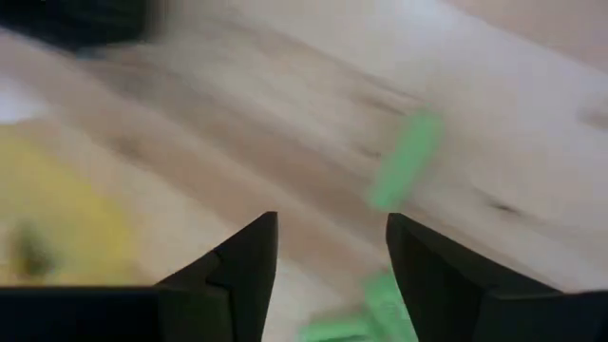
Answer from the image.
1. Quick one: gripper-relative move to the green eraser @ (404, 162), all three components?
Right by 4.6 centimeters / up by 0.0 centimeters / forward by 6.8 centimeters
